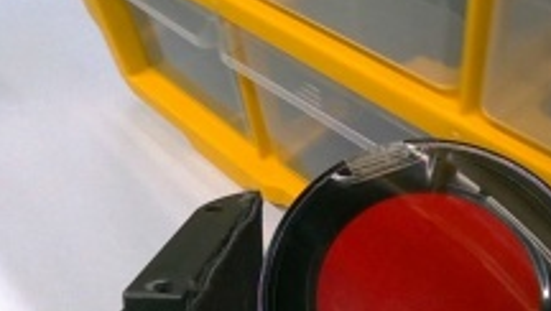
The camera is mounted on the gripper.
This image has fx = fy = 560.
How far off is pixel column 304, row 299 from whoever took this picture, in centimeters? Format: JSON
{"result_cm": 8.3}

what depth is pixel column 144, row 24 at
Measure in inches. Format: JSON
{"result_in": 13.5}

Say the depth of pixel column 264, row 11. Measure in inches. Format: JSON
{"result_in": 8.5}

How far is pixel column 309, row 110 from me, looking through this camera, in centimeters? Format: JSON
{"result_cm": 20.8}

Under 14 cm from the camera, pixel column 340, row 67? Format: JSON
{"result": false}

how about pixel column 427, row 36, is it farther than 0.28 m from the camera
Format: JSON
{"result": false}

